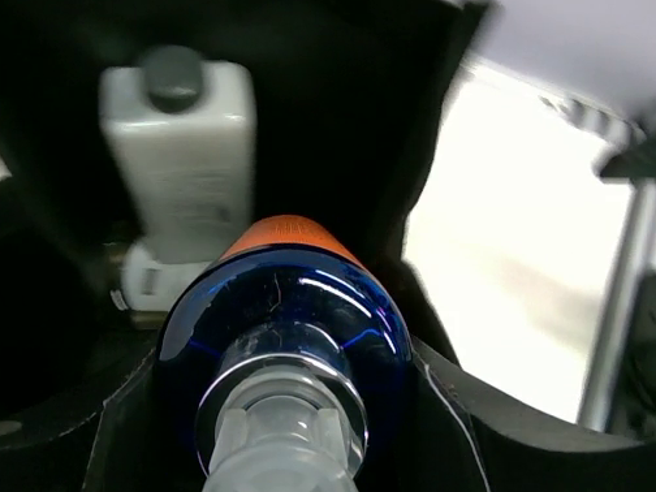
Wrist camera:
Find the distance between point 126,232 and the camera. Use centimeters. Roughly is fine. That's 39 centimetres.
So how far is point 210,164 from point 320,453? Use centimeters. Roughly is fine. They're about 23 centimetres apart.
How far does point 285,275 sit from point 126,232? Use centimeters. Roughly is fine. Just about 32 centimetres.
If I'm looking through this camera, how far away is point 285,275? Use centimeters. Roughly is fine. Point 285,275 sits about 11 centimetres away.
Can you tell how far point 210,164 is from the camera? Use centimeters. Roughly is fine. About 28 centimetres from the camera.
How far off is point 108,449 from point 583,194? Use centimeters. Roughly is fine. Just about 54 centimetres.
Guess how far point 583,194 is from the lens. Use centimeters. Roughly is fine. Depth: 53 centimetres.
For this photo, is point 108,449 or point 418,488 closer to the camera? Point 108,449 is nearer the lens.
